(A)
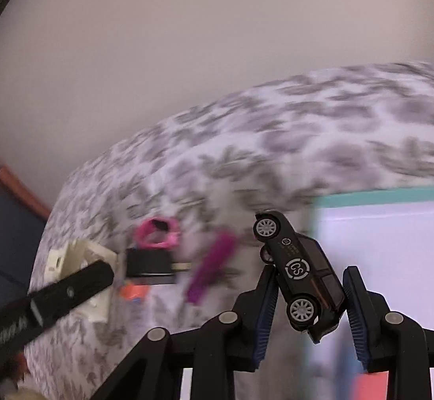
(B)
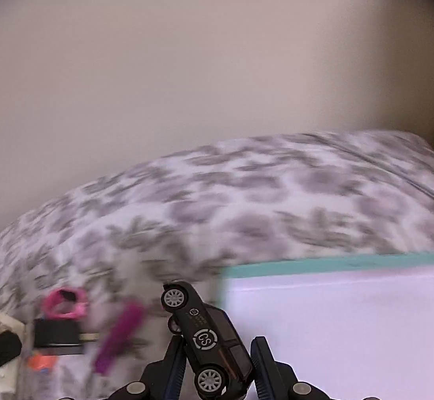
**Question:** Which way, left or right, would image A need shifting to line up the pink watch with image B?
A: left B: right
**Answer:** A

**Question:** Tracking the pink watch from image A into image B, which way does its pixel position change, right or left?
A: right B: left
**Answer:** B

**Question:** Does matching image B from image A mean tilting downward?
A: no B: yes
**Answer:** A

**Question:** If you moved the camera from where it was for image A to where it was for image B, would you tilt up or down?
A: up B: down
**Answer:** A

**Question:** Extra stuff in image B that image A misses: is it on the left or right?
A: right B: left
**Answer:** A

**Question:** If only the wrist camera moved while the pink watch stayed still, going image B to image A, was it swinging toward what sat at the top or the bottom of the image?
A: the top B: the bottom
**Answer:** B

